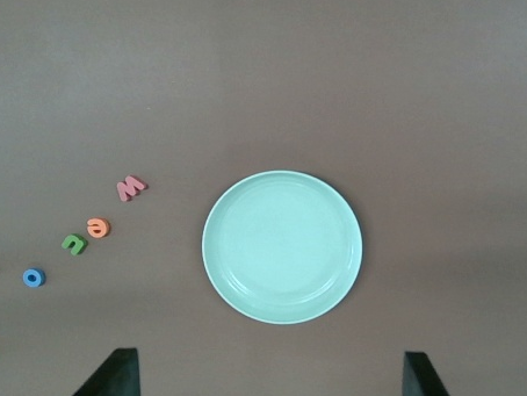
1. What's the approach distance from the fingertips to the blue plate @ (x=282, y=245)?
16.1 in
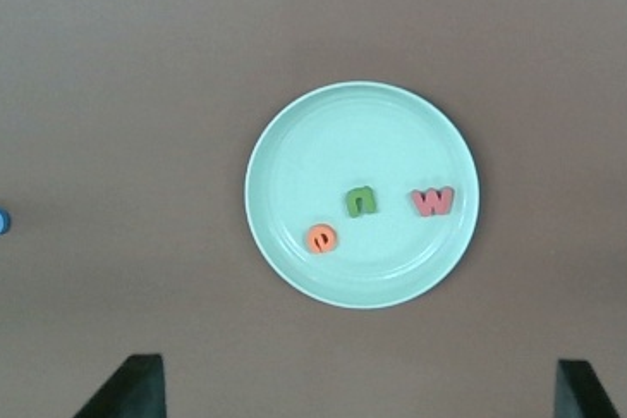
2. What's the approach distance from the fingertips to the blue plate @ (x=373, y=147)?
16.3 in
